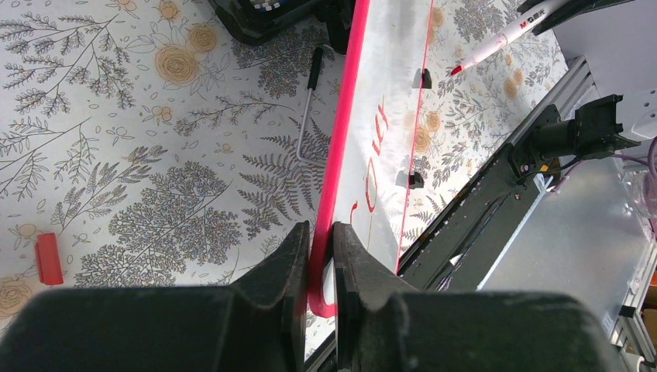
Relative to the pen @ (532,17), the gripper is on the left.
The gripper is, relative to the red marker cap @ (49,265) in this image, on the right.
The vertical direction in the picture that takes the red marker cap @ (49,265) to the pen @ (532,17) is up.
